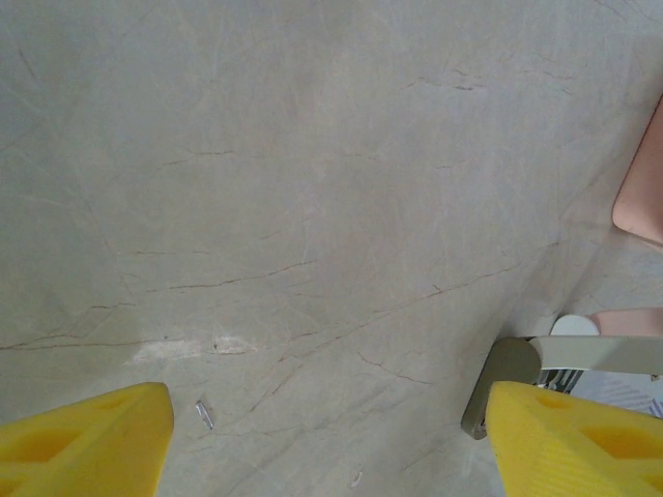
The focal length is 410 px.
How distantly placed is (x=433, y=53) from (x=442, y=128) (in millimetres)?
25

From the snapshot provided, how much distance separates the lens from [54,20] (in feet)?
0.237

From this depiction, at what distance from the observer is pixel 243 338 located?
0.120 metres

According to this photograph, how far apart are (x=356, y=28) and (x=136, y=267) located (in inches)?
3.28

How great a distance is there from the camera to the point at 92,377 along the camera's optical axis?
0.319ft

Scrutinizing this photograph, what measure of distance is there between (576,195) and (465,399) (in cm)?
12.5

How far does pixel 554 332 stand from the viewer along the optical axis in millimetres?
256

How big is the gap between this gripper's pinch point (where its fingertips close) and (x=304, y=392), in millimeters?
53

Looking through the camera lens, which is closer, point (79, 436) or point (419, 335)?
point (79, 436)

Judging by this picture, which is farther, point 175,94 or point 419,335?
point 419,335

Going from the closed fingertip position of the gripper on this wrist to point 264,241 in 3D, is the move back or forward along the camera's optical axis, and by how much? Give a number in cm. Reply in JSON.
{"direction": "forward", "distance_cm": 2.0}

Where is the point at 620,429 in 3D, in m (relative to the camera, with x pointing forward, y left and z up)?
(0.069, -0.051, -0.031)

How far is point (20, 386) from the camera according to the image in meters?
0.089

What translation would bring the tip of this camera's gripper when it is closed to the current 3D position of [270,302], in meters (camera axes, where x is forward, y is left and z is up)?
(0.029, 0.017, 0.019)

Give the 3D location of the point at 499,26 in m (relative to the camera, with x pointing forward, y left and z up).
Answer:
(0.140, -0.060, 0.077)

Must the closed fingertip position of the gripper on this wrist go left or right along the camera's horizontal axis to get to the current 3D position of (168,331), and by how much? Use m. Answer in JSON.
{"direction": "left", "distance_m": 0.042}

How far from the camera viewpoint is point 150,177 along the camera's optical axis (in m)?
0.090

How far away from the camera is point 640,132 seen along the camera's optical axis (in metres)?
0.239

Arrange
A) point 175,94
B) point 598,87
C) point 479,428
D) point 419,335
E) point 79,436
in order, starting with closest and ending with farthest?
point 79,436 < point 175,94 < point 419,335 < point 598,87 < point 479,428

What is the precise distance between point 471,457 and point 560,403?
0.678 feet

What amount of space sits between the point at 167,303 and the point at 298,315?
4.2cm

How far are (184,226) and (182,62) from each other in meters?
0.037

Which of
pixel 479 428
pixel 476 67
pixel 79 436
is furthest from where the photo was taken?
pixel 479 428

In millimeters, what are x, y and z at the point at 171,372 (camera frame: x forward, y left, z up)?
(109, 42, -33)

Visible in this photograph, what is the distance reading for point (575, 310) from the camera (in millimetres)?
273

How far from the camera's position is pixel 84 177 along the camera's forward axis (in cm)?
8.3
